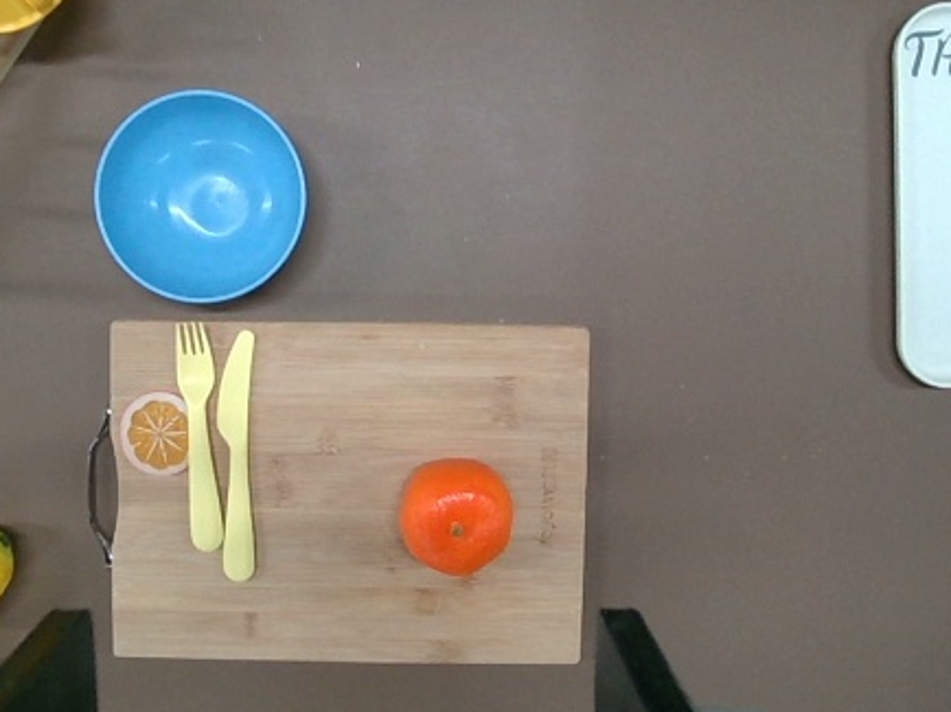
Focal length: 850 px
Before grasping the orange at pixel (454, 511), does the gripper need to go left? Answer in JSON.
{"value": false}
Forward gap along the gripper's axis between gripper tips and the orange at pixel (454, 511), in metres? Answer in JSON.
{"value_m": 0.358}
